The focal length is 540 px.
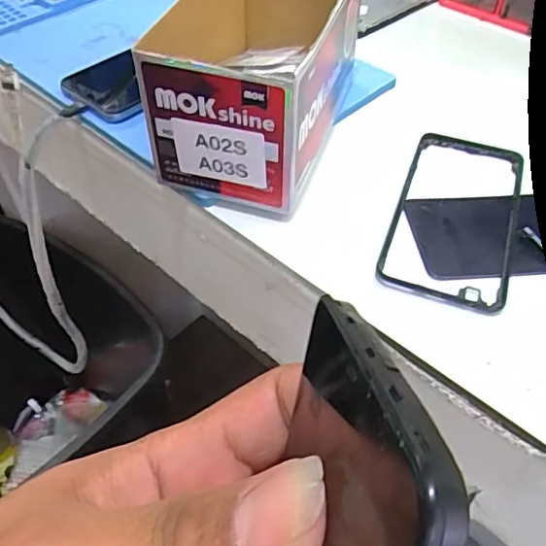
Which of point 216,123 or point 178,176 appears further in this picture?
point 178,176

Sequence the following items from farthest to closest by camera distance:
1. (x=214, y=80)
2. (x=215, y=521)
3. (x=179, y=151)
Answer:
1. (x=179, y=151)
2. (x=214, y=80)
3. (x=215, y=521)

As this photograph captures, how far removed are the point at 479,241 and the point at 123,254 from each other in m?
0.609

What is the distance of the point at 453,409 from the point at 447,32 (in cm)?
41.0

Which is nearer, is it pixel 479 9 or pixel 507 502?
pixel 507 502

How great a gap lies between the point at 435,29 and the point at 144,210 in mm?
344

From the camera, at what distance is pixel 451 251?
334 mm

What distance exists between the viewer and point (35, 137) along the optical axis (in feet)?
1.328

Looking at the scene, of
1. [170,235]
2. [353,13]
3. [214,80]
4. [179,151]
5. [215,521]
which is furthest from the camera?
[170,235]

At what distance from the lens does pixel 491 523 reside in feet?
1.080

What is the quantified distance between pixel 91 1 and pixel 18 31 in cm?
8.3

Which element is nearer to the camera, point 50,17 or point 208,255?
point 208,255

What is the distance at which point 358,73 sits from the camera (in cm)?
45.7

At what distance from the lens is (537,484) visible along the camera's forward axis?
0.273 metres

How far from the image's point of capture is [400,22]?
544 millimetres

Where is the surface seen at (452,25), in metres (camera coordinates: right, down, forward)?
(0.179, -0.246, 0.541)

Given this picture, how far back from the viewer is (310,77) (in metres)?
0.308

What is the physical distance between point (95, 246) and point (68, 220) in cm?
5.7

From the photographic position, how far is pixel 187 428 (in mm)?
145

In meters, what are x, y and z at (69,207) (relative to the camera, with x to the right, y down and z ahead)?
(-0.292, -0.094, 0.779)

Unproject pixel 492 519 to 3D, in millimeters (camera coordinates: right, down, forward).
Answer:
(132, 149, 328)

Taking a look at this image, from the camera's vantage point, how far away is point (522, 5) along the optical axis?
0.520 meters

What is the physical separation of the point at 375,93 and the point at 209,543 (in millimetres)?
410
